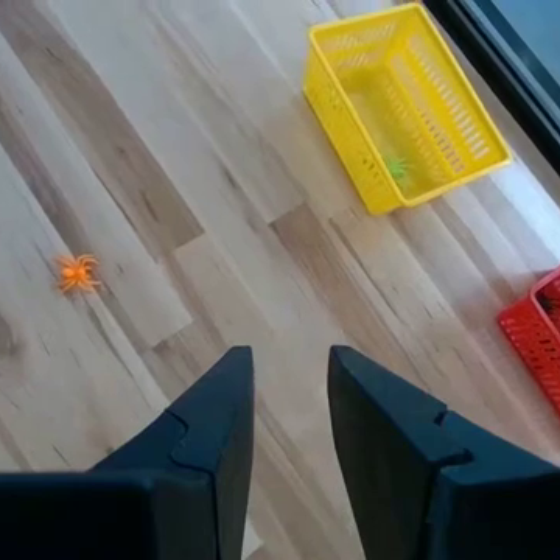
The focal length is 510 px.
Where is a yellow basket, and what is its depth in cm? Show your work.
Position in the image: (413, 131)
Opposite edges: (331, 138), (459, 68)
Size in the image = √((459 - 331)² + (138 - 68)²) = 146 px
True size ≈ 11.6 cm
Depth = focal length × true size / size in the image = 510 × 11.6 / 146 = 40.5 cm
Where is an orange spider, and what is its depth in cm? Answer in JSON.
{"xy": [77, 266], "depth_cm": 33.8}
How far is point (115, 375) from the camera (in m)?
0.326
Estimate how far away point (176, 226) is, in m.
0.364
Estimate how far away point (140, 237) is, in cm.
35.5
